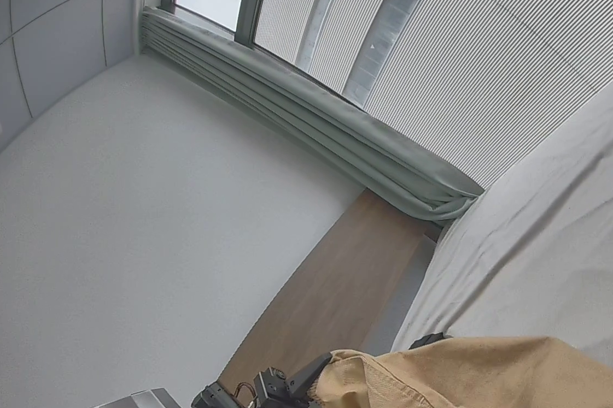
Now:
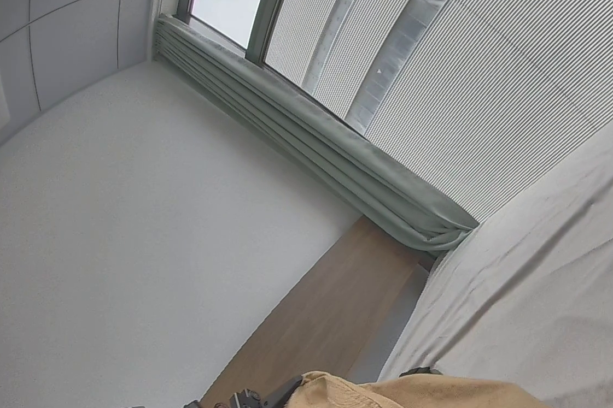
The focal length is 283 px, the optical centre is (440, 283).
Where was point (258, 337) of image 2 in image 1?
[268, 316]
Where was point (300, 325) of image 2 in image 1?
[310, 302]
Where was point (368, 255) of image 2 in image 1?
[373, 228]
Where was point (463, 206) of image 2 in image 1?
[467, 173]
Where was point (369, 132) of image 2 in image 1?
[366, 107]
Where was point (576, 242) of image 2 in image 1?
[587, 197]
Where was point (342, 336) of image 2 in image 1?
[352, 310]
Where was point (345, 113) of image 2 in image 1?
[341, 89]
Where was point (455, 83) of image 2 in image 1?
[453, 47]
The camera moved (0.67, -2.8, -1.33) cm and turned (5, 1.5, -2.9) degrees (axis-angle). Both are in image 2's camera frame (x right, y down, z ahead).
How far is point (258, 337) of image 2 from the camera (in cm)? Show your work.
Match in image 1: (268, 316)
Lens distortion: too large to triangulate
Estimated depth ≈ 93.3 cm
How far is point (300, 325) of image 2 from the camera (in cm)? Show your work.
Match in image 1: (310, 302)
Lens distortion: too large to triangulate
Estimated depth ≈ 104.1 cm
